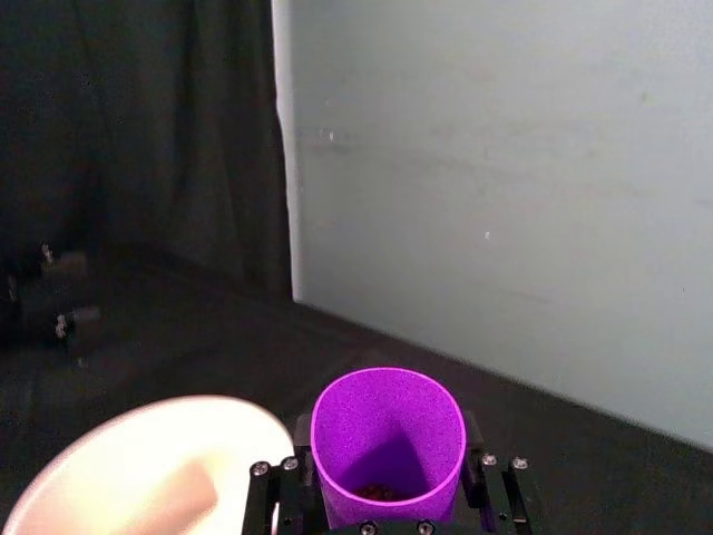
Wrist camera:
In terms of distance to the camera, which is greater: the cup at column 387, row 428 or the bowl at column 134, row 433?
bowl

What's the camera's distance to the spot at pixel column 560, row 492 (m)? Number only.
0.305

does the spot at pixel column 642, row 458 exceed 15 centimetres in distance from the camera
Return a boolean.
true

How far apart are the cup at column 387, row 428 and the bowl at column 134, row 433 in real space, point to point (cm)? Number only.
18.1

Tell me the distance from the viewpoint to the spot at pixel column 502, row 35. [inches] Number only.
23.6

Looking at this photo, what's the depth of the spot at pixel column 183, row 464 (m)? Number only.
0.282

